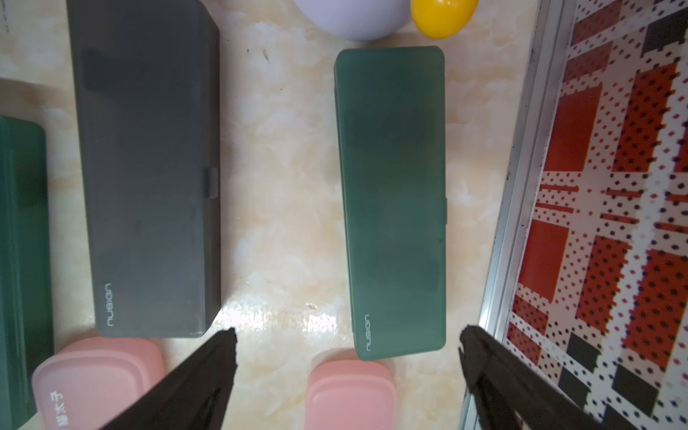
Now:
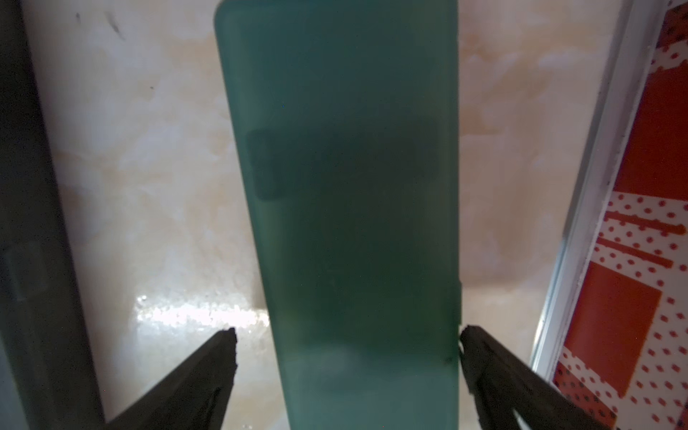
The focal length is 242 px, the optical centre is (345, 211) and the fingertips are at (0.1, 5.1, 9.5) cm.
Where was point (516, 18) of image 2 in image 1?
[475, 63]
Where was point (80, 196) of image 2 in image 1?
[231, 148]
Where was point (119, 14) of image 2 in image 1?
[269, 50]
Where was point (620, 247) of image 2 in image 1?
[548, 206]
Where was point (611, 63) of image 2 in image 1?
[525, 89]
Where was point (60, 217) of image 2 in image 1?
[218, 160]
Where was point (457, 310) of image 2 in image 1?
[444, 214]
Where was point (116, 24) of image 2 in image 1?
[267, 55]
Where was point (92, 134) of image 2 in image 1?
[244, 113]
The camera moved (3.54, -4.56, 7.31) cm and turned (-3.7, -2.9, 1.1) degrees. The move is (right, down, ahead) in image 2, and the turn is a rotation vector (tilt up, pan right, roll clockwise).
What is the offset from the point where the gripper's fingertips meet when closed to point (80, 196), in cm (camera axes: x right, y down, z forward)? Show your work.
Match in image 1: (231, 148)
Lens distortion: small
With the camera's turn undone = (231, 148) rotated by (3.7, 2.9, -1.1) degrees = (242, 135)
Shift in x = 242 - 80 = 162 px
Pixels from centre = 242 - 345 = -103 px
Depth = (focal length * move right - pixels from centre * move ahead) / shift = (242 * 3.54 - (-103) * 7.31) / 162 = (856.68 - (-752.93)) / 162 = 1609.61 / 162 = 9.9 cm
Right of the camera = (x - centre x) * depth / focal length = (80 - 345) * 9.9 / 242 = -10.8 cm
Down from the camera = (y - centre y) * depth / focal length = (196 - 211) * 9.9 / 242 = -0.6 cm
From the fingertips = (right, down, depth) - fingertips = (-10.8, -0.6, 9.9) - (0.1, 5.1, 9.5) = (-10.9, -5.7, 0.4) cm
If I closed now, would that point be between the fingertips? no
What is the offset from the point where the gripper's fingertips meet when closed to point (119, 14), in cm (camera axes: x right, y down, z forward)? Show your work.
Match in image 1: (269, 50)
Lens distortion: small
With the camera's turn undone = (269, 50) rotated by (3.7, 2.9, -1.1) degrees = (276, 31)
Shift in x = 276 - 119 = 157 px
Pixels from centre = 276 - 345 = -69 px
Depth = (focal length * move right - pixels from centre * move ahead) / shift = (242 * 3.54 - (-69) * 7.31) / 157 = (856.68 - (-504.39)) / 157 = 1361.07 / 157 = 8.7 cm
Right of the camera ~ -8.2 cm
Down from the camera ~ -6.6 cm
From the fingertips = (right, down, depth) - fingertips = (-8.2, -6.6, 8.7) - (0.1, 5.1, 9.5) = (-8.3, -11.7, -0.8) cm
If I closed now, would that point be between the fingertips? no
